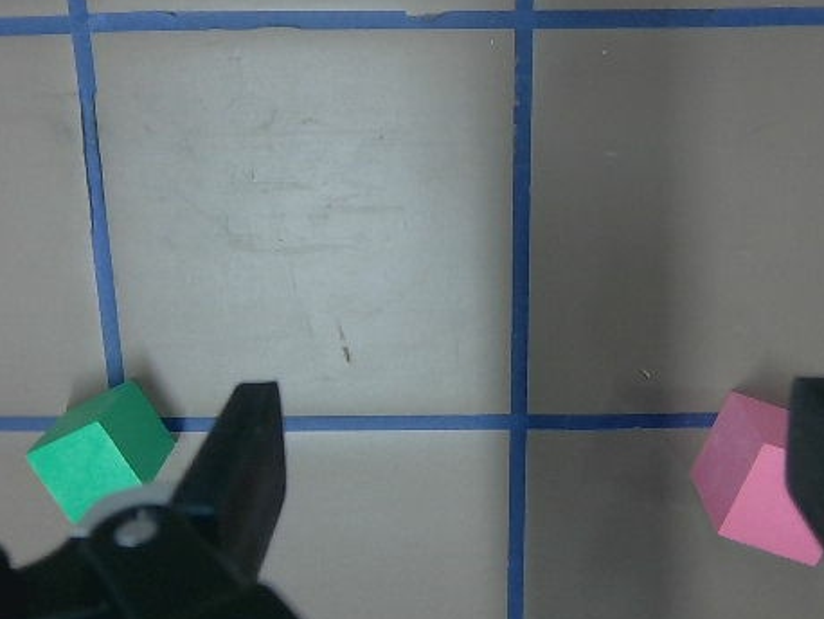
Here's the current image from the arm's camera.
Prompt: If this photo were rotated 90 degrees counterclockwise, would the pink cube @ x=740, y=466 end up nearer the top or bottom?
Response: Top

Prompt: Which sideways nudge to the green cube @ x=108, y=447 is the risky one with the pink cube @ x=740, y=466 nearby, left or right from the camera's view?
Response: Right

